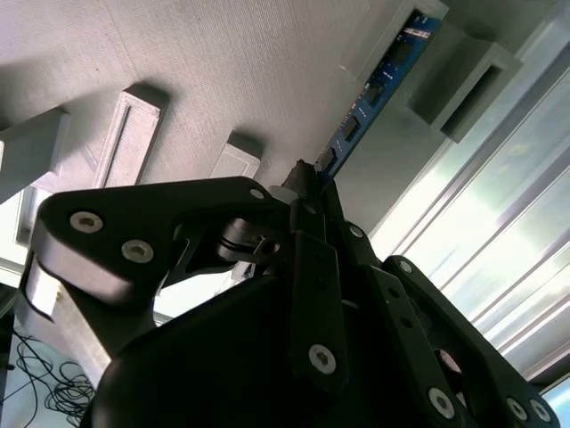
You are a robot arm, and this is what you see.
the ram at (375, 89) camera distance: 13 cm.
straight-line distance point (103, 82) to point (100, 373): 13 cm.
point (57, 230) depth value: 7 cm.
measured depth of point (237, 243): 11 cm.
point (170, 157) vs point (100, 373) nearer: Point (100, 373).
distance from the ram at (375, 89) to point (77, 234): 11 cm.
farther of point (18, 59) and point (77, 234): Point (18, 59).
